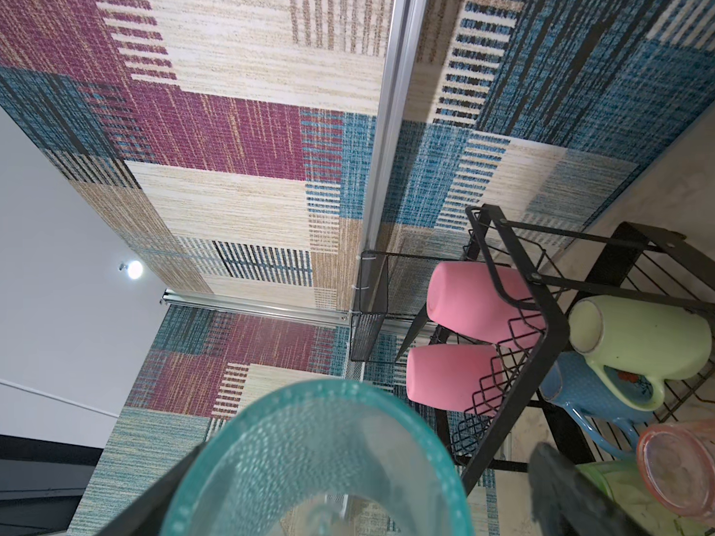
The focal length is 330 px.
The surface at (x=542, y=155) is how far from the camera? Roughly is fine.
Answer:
0.49 metres.
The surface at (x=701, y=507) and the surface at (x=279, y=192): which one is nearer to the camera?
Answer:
The surface at (x=701, y=507).
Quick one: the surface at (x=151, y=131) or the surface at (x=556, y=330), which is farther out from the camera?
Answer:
The surface at (x=151, y=131).
